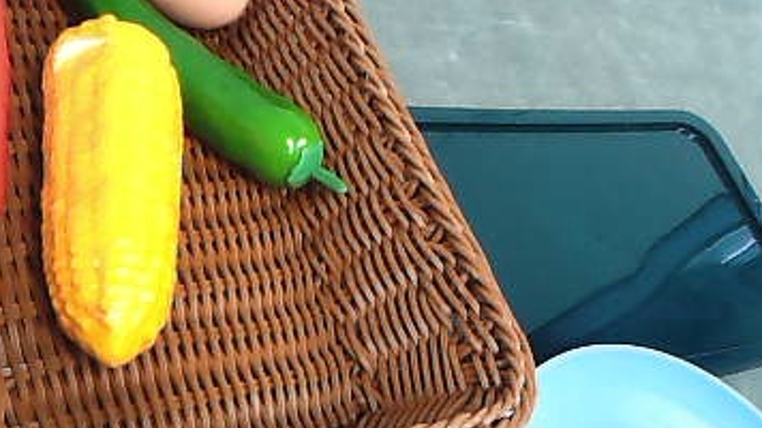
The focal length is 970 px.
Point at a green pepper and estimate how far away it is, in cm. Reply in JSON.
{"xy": [242, 118], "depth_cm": 37.2}
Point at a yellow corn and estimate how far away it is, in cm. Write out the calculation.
Location: (110, 84)
Edges: (43, 190), (178, 190)
Size in pixels = 178 - 43 = 135 px
Actual size ≈ 4.2 cm
Depth = focal length * actual size / size in pixels = 970 * 4.2 / 135 = 30.2 cm
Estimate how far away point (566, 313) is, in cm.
46.0
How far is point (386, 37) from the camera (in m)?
0.507
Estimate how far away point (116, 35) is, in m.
0.339
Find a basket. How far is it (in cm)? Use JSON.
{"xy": [339, 352], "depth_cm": 37.7}
